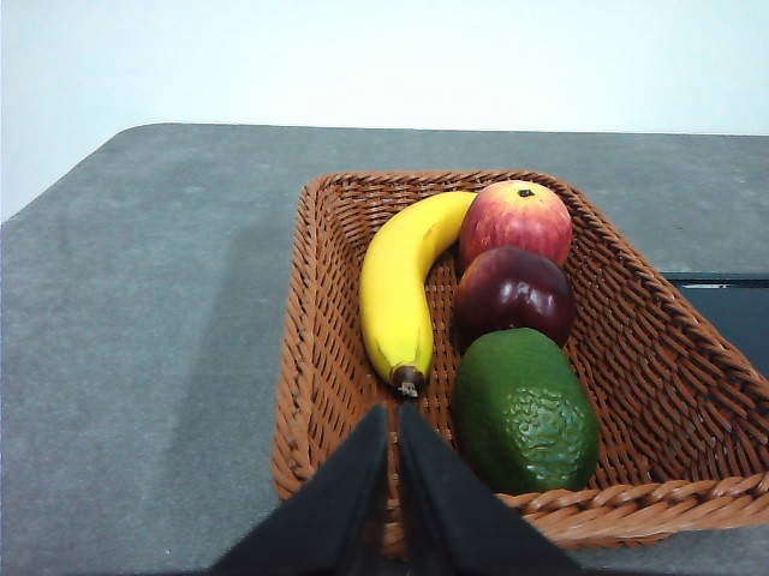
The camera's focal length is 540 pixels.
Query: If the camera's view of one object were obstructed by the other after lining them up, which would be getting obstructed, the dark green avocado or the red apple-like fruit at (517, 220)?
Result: the red apple-like fruit
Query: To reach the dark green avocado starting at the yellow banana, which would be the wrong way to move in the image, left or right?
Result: left
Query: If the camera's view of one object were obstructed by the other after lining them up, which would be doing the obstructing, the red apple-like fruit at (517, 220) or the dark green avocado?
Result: the dark green avocado
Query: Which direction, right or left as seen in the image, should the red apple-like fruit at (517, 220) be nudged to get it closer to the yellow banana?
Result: left
